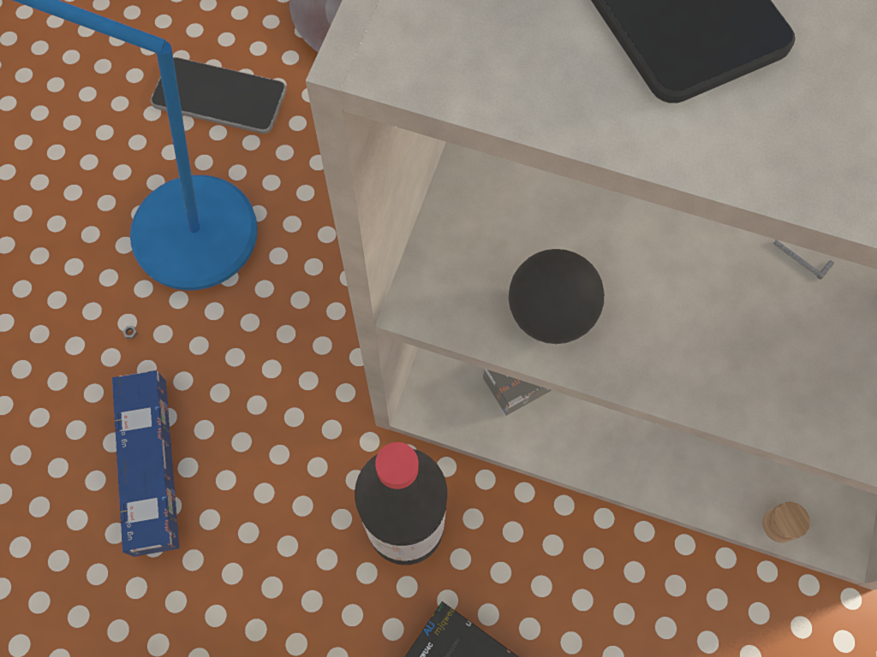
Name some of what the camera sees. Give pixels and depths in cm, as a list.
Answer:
- hex key (804, 263): 69.3 cm
- bottle (402, 503): 70.4 cm

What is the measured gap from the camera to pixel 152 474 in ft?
2.975

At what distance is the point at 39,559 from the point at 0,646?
85mm

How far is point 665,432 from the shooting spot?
37.41 inches

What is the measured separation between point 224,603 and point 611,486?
39.9 centimetres

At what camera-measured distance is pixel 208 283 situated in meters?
1.004

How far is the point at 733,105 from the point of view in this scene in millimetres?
401

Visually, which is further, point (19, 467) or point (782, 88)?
point (19, 467)

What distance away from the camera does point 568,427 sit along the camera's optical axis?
0.951 meters

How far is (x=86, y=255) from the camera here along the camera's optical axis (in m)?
1.029

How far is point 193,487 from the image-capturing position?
3.086 feet

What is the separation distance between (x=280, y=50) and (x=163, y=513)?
572 millimetres

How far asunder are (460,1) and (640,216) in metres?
0.330

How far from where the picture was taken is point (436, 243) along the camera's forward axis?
69.9 centimetres

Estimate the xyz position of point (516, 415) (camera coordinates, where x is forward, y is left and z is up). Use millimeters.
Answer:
(955, -80, -90)

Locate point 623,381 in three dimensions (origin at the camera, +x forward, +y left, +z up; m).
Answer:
(0.663, -0.132, -0.038)

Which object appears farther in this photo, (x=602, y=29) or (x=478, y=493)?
(x=478, y=493)
